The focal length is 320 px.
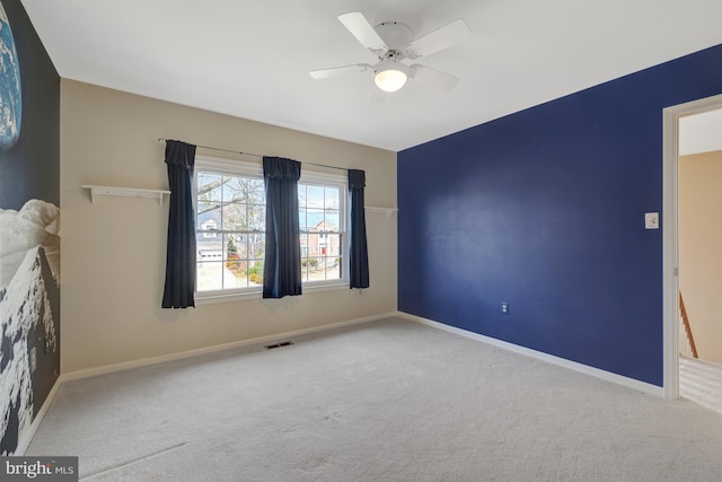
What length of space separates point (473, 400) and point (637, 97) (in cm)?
270

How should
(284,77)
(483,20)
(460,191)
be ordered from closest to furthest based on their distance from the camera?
(483,20), (284,77), (460,191)

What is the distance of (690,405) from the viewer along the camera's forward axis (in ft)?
7.48

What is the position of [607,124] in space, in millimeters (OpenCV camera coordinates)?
(2096, -988, 2703)

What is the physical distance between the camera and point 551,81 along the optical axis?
2.73 metres

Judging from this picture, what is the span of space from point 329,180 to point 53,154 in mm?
2670

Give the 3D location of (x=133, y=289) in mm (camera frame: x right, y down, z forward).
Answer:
(-2120, 452, 2965)

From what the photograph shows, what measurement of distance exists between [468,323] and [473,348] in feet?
1.49

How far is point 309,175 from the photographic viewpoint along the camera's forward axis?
407 centimetres

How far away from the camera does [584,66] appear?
2463 millimetres

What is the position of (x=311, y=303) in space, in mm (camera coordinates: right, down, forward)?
(-631, 798, 4090)

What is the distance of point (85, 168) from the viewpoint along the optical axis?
109 inches

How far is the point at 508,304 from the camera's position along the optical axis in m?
3.47

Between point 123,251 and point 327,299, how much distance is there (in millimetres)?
2285

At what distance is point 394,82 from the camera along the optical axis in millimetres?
2037

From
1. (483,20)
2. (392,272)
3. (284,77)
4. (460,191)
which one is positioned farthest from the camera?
(392,272)

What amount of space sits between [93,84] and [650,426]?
4968 millimetres

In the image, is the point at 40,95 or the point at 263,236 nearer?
the point at 40,95

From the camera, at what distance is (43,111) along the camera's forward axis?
220cm

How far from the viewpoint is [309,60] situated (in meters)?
2.41

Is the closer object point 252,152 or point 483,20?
point 483,20

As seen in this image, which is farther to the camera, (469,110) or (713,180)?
(713,180)

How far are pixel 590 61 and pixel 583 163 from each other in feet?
2.78
